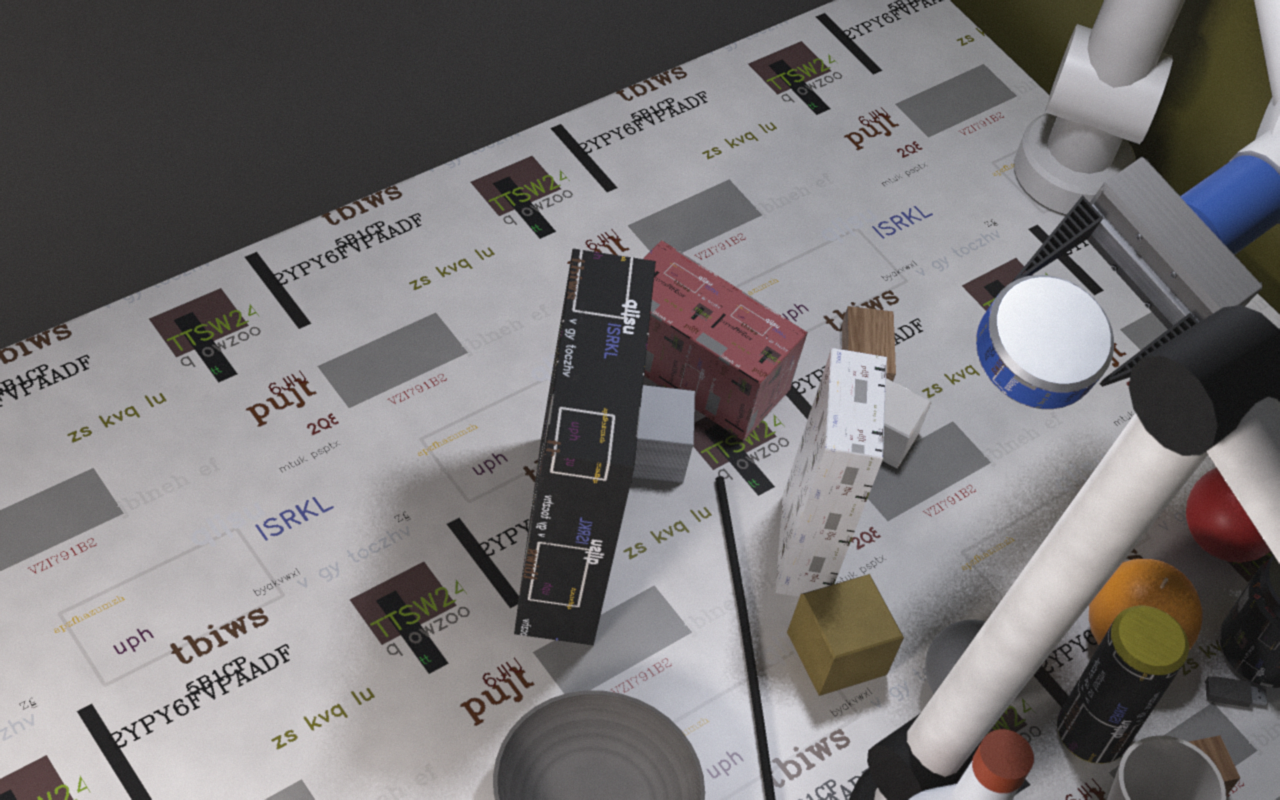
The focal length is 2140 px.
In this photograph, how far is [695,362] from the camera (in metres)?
1.616

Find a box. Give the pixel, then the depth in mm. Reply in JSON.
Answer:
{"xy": [586, 446], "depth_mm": 1346}

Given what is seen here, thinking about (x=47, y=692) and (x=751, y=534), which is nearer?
(x=47, y=692)

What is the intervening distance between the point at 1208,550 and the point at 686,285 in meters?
0.441

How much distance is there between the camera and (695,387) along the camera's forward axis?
1636 millimetres

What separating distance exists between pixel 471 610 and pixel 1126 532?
1.865ft

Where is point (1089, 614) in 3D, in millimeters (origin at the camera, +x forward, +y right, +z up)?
(1550, 325, -155)

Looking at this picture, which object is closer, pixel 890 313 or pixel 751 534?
pixel 751 534

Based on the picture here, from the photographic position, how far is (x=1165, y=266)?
141.9 cm

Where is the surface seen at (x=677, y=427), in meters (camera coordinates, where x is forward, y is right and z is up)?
(1.579, 0.028, -0.020)

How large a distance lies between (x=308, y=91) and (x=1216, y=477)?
0.738m

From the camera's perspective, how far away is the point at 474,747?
145.4 cm

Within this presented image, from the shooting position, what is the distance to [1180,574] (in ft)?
5.044

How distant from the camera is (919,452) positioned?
5.441 feet

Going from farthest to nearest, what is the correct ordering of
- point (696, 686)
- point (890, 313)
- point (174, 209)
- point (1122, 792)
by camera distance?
point (890, 313)
point (174, 209)
point (696, 686)
point (1122, 792)

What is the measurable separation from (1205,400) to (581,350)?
1.673 feet

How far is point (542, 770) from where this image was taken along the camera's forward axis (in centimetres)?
144.4

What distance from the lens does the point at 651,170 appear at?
5.909ft
